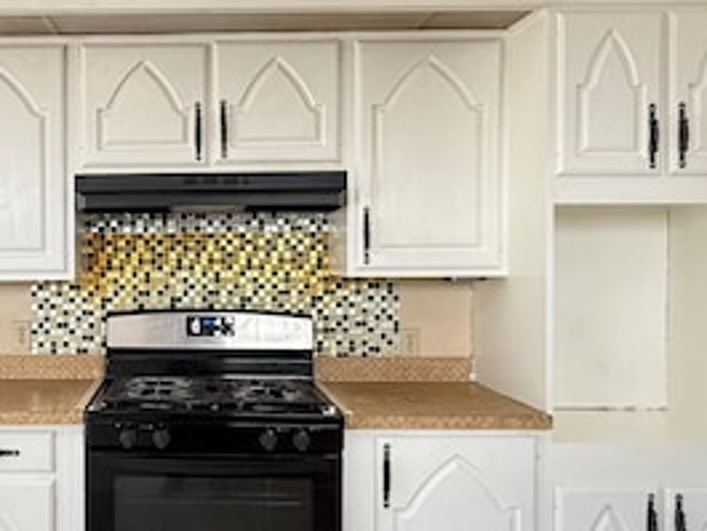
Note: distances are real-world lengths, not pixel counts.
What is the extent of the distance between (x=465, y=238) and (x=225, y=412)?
3.16 ft

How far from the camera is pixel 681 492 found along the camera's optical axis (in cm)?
269

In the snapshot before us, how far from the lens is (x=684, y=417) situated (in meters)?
3.06

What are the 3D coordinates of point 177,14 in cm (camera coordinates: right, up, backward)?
(-52, 74, -252)

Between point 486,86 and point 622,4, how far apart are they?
43 cm

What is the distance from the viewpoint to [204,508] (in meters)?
2.41

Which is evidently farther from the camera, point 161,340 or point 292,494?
point 161,340

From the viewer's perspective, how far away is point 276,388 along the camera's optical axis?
9.13 feet

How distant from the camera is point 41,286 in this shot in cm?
294

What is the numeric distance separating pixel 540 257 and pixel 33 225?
154cm

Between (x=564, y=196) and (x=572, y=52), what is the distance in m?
0.41

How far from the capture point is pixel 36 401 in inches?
99.2

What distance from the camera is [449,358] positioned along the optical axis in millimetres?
3207

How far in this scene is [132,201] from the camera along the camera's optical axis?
2.63 meters

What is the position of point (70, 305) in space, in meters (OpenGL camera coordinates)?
(-1.00, -0.14, -2.95)

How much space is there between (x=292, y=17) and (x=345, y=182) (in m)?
0.53

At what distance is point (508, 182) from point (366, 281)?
1.95 ft

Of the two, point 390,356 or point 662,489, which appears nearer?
point 662,489

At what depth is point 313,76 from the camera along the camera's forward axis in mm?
2758

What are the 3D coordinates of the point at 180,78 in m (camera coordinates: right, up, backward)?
(-0.55, 0.59, -2.68)
